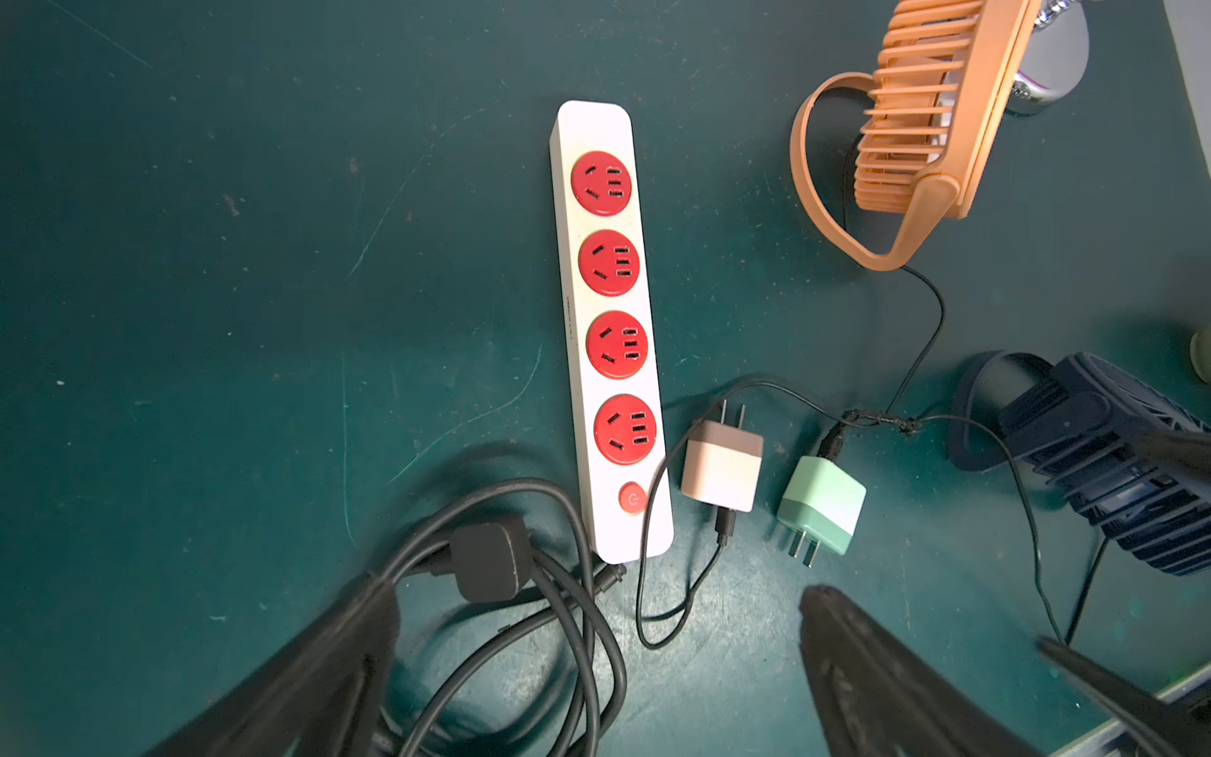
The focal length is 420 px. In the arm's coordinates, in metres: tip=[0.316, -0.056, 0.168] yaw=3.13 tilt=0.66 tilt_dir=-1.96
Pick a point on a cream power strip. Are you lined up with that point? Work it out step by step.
Cream power strip: at (610, 327)
Going straight down, the gripper lands at: (527, 500)
Error right in the image ≈ 0.040 m
Error up in the image ≈ 0.089 m
Image right, in the arm's axes = (cos(yaw), sin(yaw)) = (cos(3.13), sin(3.13)) = (-1.000, 0.012)
Image up, in the arm's axes = (-sin(yaw), cos(yaw)) = (-0.012, -1.000)
Move = error right × image right + error up × image up = 0.040 × (-1.000, 0.012) + 0.089 × (-0.012, -1.000) = (-0.041, -0.089) m
Goal = tip + move = (0.316, -0.056) + (-0.041, -0.089) = (0.275, -0.145) m
Length of the move = √((-0.041)² + (-0.089)²) = 0.098 m
Lined up (within 0.02 m)? 0.098 ≥ 0.02, so no
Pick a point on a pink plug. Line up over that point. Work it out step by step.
Pink plug: at (721, 468)
Going straight down, the gripper lands at: (527, 500)
Error right in the image ≈ 0.112 m
Error up in the image ≈ 0.014 m
Image right, in the arm's axes = (cos(yaw), sin(yaw)) = (cos(3.13), sin(3.13)) = (-1.000, 0.012)
Image up, in the arm's axes = (-sin(yaw), cos(yaw)) = (-0.012, -1.000)
Move = error right × image right + error up × image up = 0.112 × (-1.000, 0.012) + 0.014 × (-0.012, -1.000) = (-0.112, -0.013) m
Goal = tip + move = (0.316, -0.056) + (-0.112, -0.013) = (0.204, -0.069) m
Length of the move = √((-0.112)² + (-0.013)²) = 0.113 m
Lined up to begin with (within 0.02 m)? 0.113 ≥ 0.02, so no
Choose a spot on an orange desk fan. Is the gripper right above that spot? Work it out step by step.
Orange desk fan: at (917, 112)
Going straight down, the gripper lands at: (527, 500)
Error right in the image ≈ 0.204 m
Error up in the image ≈ 0.199 m
Image right, in the arm's axes = (cos(yaw), sin(yaw)) = (cos(3.13), sin(3.13)) = (-1.000, 0.012)
Image up, in the arm's axes = (-sin(yaw), cos(yaw)) = (-0.012, -1.000)
Move = error right × image right + error up × image up = 0.204 × (-1.000, 0.012) + 0.199 × (-0.012, -1.000) = (-0.206, -0.197) m
Goal = tip + move = (0.316, -0.056) + (-0.206, -0.197) = (0.110, -0.253) m
Length of the move = √((-0.206)² + (-0.197)²) = 0.285 m
Lined up (within 0.02 m)? 0.285 ≥ 0.02, so no
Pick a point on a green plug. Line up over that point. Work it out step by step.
Green plug: at (822, 505)
Going straight down, the gripper lands at: (527, 500)
Error right in the image ≈ 0.181 m
Error up in the image ≈ -0.009 m
Image right, in the arm's axes = (cos(yaw), sin(yaw)) = (cos(3.13), sin(3.13)) = (-1.000, 0.012)
Image up, in the arm's axes = (-sin(yaw), cos(yaw)) = (-0.012, -1.000)
Move = error right × image right + error up × image up = 0.181 × (-1.000, 0.012) + (-0.009) × (-0.012, -1.000) = (-0.181, 0.011) m
Goal = tip + move = (0.316, -0.056) + (-0.181, 0.011) = (0.135, -0.045) m
Length of the move = √((-0.181)² + 0.011²) = 0.181 m
Lined up to begin with (within 0.02 m)? 0.181 ≥ 0.02, so no
